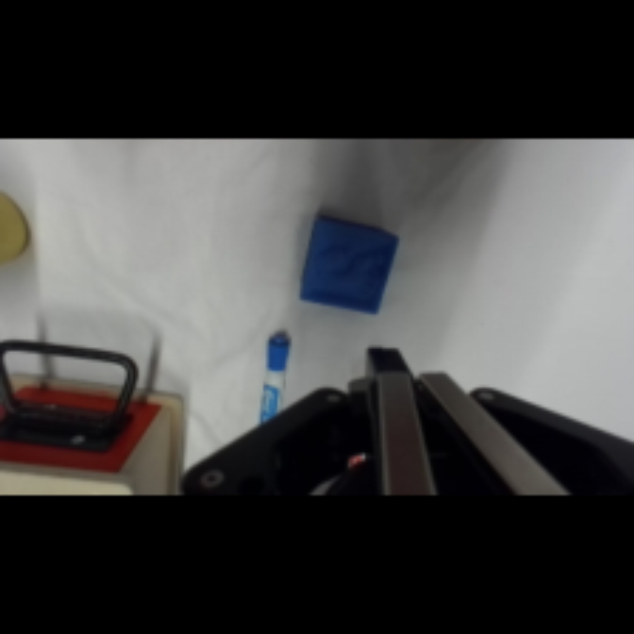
Would the blue cube make it through a 5 inches-wide passage? Answer in JSON. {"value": true}
If I'm looking through this camera, how far away is the blue cube in inches? Answer in JSON. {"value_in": 8.8}
